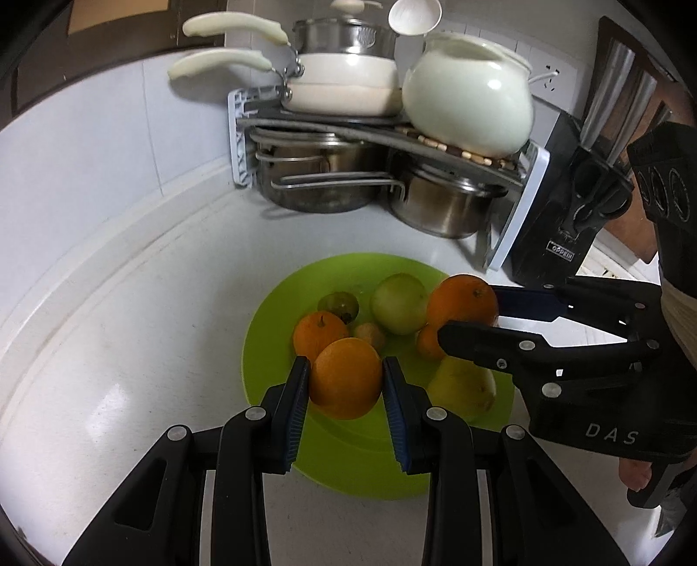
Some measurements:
Prompt: Determine whether point x=152, y=345 is positioned at a distance of less than 0.31 m from the camera.
Response: Yep.

Prompt: Need to know if point x=212, y=453 is further from the camera than point x=472, y=342.
Response: Nope.

Prompt: How far apart, point to point, are point x=152, y=345 and point x=477, y=172? Reply in plain English.
Response: They're about 0.353 m apart.

Prompt: Tell me how far into the scene point x=477, y=172 sits, measured from the camera. Reply in plain English.
Response: The camera is 0.226 m from point x=477, y=172.

Prompt: Depth of point x=380, y=171 from the viewer? Reply in plain English.
Response: 0.334 m, roughly.

